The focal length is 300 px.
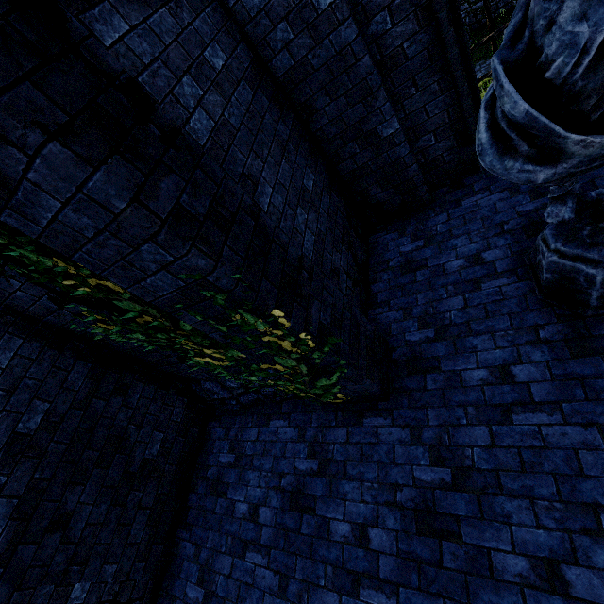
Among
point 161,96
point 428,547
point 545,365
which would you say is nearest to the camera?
point 161,96

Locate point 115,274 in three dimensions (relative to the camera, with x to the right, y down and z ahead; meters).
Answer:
(-1.24, -0.19, 2.01)

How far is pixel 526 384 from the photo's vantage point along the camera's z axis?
9.27 feet

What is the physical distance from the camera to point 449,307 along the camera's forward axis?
3.67 meters

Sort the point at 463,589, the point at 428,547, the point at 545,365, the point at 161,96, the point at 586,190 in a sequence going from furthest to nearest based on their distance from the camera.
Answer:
the point at 586,190 > the point at 545,365 > the point at 428,547 > the point at 463,589 > the point at 161,96

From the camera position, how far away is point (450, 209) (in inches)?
175

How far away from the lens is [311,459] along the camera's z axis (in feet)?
12.2

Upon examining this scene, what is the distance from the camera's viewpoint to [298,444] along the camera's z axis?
3.95 metres

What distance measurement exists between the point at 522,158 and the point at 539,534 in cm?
274

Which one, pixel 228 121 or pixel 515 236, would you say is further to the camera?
pixel 515 236

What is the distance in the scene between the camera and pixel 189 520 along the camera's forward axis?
173 inches

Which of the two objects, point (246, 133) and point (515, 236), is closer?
point (246, 133)

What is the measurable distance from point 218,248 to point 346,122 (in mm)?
2974

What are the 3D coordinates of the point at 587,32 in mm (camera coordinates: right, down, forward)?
(1311, -1237, 1387)

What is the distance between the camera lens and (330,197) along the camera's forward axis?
4.28 meters

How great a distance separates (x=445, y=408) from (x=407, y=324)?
1130 mm

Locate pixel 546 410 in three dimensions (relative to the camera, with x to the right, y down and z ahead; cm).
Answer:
(214, 95, 264)

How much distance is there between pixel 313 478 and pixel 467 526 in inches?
64.6

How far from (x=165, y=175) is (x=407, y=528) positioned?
3503mm

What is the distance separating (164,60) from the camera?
2336mm

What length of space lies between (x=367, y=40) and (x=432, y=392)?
157 inches

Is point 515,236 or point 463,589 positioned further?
point 515,236

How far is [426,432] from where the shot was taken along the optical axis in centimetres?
312
